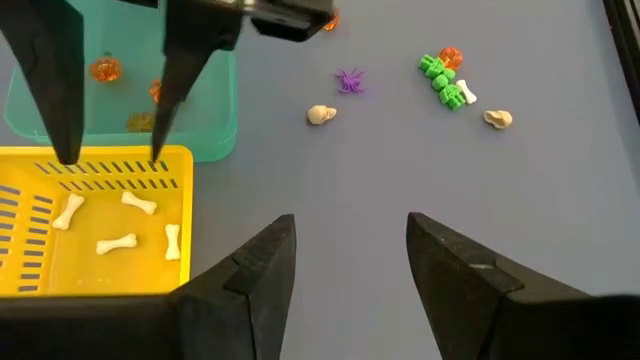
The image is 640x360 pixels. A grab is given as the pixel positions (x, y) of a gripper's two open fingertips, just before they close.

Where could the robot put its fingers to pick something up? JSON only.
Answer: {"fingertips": [[320, 99], [323, 136]]}

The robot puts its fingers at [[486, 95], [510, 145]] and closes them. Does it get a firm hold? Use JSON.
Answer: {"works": true}

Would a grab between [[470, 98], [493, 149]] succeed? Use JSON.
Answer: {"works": false, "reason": "misses"}

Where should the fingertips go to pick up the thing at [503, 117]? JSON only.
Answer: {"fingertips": [[493, 105], [496, 138]]}

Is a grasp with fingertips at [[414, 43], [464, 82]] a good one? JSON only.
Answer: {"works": false, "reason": "slips"}

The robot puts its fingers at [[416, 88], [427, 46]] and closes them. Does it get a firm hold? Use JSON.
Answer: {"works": true}

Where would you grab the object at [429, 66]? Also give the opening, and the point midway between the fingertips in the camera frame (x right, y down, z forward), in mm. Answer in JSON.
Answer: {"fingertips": [[416, 77], [469, 63]], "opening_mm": 63, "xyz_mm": [120, -105, 313]}

